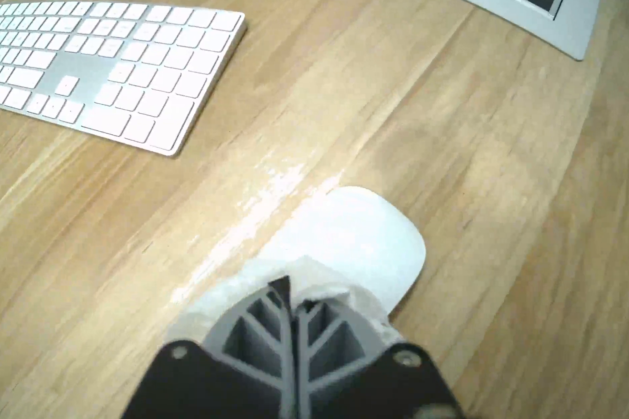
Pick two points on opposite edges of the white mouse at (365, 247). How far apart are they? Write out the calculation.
True size ≈ 6.2 cm
Opposite edges: (293, 215), (420, 271)
Size in the image = √((420 − 293)² + (271 − 215)²) = 139 px
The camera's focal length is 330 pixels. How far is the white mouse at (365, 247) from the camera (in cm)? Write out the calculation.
Distance from the camera = focal length × true size ÷ size in the image = 330 × 6.2 ÷ 139 = 14.7 cm
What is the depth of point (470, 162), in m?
0.169
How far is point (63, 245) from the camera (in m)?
0.174
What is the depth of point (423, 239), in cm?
15.6
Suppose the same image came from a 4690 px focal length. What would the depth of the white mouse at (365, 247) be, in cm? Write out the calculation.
Distance from the camera = focal length × true size ÷ size in the image = 4690 × 6.2 ÷ 139 = 209.2 cm
